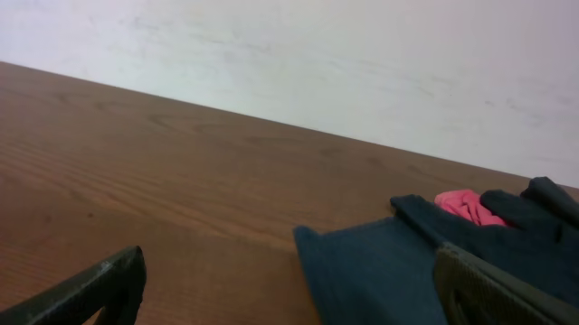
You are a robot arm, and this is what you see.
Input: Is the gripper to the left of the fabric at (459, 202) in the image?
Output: Yep
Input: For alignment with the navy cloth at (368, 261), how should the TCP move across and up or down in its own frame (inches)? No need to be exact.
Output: right by 4, down by 6
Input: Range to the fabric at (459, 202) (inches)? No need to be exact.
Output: 17
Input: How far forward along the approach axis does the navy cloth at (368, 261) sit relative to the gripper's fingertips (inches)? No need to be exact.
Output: 7
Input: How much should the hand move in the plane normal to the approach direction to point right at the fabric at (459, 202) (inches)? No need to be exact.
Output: right by 10, down by 7
